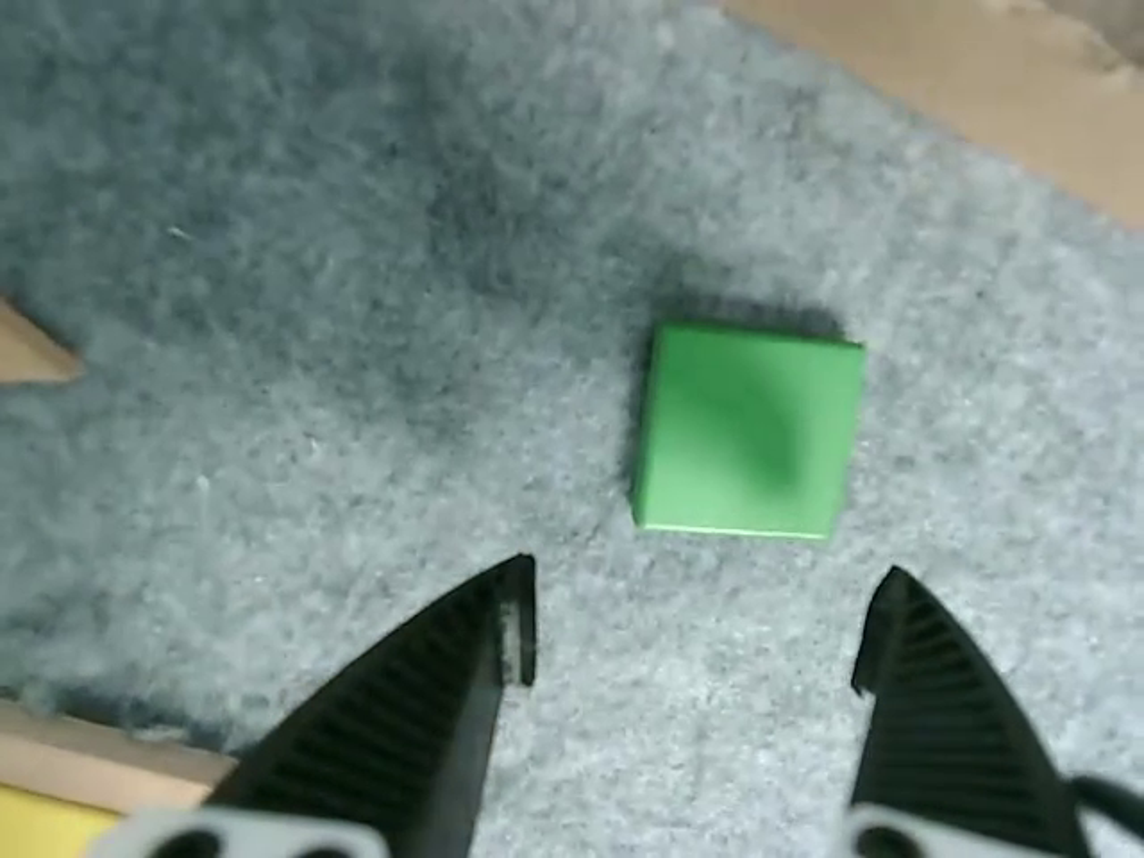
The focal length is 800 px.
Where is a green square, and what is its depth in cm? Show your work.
Position in the image: (748, 429)
Edges: (638, 421), (853, 447)
Size in pixels = √((853 − 638)² + (447 − 421)²) = 217 px
Real size ≈ 3.9 cm
Depth = focal length × real size / size in pixels = 800 × 3.9 / 217 = 14.4 cm
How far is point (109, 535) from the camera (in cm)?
14.1
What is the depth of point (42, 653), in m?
0.145
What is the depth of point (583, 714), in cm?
15.5
